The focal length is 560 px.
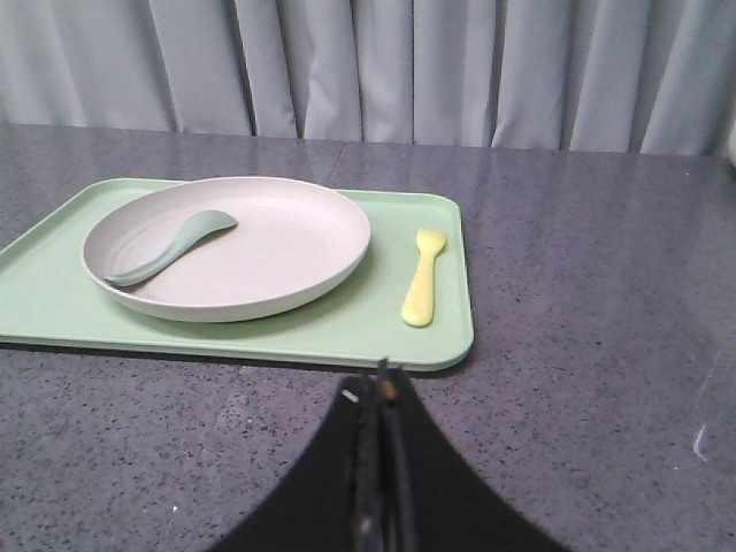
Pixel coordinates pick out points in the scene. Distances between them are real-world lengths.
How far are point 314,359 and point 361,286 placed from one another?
0.339ft

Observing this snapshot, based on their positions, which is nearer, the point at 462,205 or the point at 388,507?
the point at 388,507

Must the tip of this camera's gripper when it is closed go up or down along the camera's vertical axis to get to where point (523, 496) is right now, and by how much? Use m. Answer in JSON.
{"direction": "down", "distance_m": 0.084}

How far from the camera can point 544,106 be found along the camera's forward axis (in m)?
0.72

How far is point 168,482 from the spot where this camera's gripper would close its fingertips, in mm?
215

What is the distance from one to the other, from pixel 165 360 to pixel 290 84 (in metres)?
0.49

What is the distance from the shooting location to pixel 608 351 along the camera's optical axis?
0.38 metres

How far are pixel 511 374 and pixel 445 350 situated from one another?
0.145 feet

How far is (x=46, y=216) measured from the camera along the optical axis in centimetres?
52.1

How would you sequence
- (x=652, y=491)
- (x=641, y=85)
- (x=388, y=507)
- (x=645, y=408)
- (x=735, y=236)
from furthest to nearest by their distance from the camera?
(x=641, y=85), (x=735, y=236), (x=645, y=408), (x=652, y=491), (x=388, y=507)

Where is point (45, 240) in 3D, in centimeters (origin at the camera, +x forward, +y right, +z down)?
(50.3, -28.1, -1.9)

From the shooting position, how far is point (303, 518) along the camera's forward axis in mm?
67

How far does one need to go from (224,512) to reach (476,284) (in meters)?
0.26

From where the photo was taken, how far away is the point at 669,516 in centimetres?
27.5

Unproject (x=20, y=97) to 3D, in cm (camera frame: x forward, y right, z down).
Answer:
(79.9, -48.1, -23.2)

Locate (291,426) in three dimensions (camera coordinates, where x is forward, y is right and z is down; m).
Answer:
(0.322, -0.041, 0.093)

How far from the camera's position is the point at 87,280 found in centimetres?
44.7

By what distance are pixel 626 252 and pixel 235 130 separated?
52.4cm

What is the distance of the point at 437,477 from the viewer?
7.6 cm

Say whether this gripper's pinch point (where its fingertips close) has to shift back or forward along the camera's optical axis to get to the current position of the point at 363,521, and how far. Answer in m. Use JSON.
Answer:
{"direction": "back", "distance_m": 0.048}

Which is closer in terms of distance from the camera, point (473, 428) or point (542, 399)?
point (473, 428)

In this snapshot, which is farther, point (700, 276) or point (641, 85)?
point (641, 85)

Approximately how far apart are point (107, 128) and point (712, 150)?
2.653 feet

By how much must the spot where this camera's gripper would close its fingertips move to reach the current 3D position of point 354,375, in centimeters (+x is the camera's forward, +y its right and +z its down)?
(24.5, -0.9, 4.0)

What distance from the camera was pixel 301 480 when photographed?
7.6 cm

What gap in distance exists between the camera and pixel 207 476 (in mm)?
292

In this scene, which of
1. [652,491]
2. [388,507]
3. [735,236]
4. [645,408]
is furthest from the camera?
[735,236]
